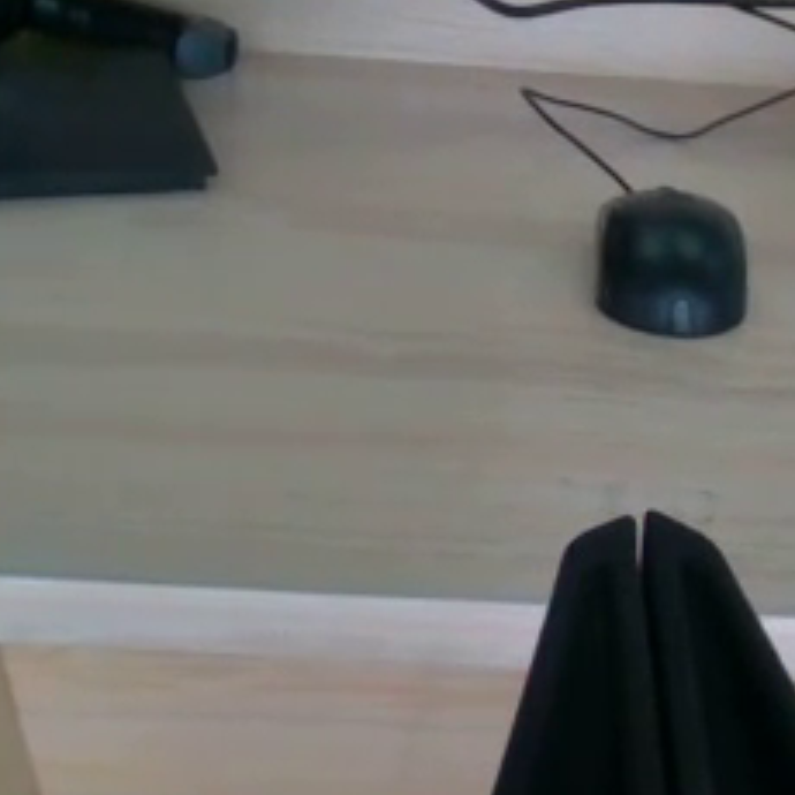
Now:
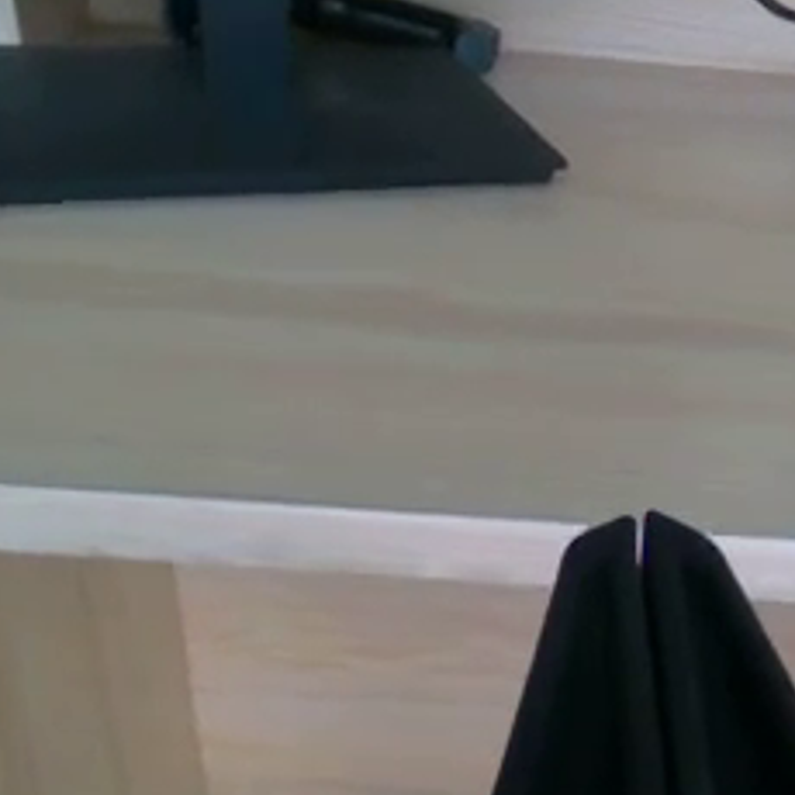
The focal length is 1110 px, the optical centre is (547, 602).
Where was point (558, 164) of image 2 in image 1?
[209, 170]
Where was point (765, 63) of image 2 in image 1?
[528, 64]
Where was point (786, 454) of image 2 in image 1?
[222, 485]
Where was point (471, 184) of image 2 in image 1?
[109, 194]
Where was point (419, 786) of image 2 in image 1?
out of view
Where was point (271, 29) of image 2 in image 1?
out of view
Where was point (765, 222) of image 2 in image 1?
[409, 230]
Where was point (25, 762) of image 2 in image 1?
out of view
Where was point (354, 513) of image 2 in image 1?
out of view
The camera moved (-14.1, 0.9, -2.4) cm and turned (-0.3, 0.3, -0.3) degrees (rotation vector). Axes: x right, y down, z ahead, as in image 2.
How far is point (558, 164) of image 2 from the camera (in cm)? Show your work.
Match in image 1: (209, 170)
Lens distortion: small
Without the rotation = (209, 170) rotated by (0.3, -0.3, 0.3) degrees = (204, 161)
Disparity in x = 204 - 558 = -354 px
Pixels from centre = 204 - 547 = -343 px
Depth = (focal length · move right - pixels from centre · move ahead) / disparity = (1110 · (-14.1) - (-343) · (-2.4)) / (-354) = (-15651 - 823.2) / (-354) = -16474.2 / (-354) = 46.5 cm
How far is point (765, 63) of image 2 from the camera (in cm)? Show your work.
Match in image 1: (528, 64)
Lens distortion: small
Without the rotation = (528, 64) rotated by (0.3, -0.3, 0.3) degrees = (525, 57)
Disparity in x = 525 - 765 = -240 px
Pixels from centre = 525 - 547 = -22 px
Depth = (focal length · move right - pixels from centre · move ahead) / disparity = (1110 · (-14.1) - (-22) · (-2.4)) / (-240) = (-15651 - 52.8) / (-240) = -15703.8 / (-240) = 65.4 cm
